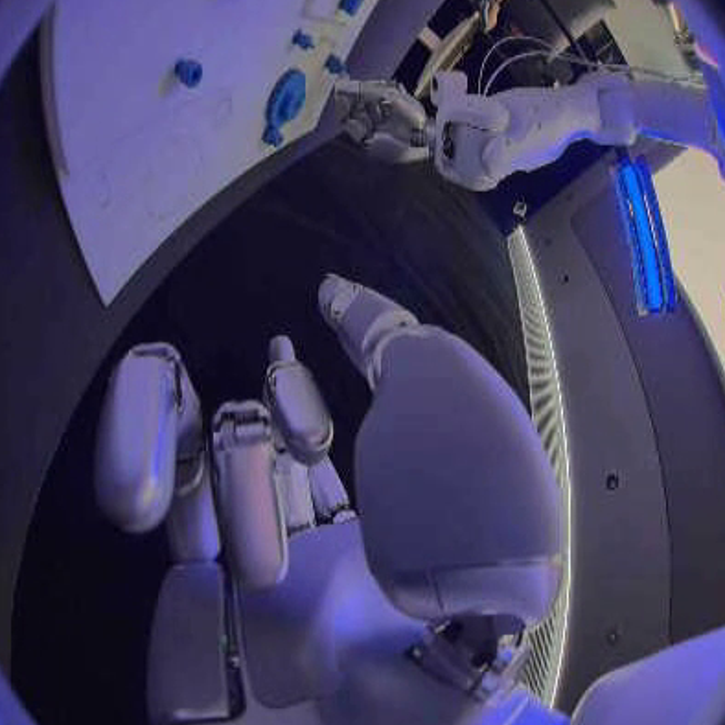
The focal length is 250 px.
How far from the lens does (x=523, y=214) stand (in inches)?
98.20

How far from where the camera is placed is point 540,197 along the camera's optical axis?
2310 mm

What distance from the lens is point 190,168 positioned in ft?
0.538

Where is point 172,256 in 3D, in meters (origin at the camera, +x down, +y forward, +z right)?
(-0.101, 0.227, -0.218)

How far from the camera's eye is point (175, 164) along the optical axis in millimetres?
143

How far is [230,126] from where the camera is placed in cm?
17.7

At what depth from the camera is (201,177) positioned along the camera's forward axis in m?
0.187

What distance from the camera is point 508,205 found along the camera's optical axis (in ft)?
8.191

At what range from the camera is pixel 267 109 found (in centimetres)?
21.0

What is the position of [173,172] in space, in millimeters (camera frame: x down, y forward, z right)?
(-128, 146, -153)

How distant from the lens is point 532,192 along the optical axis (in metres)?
2.317
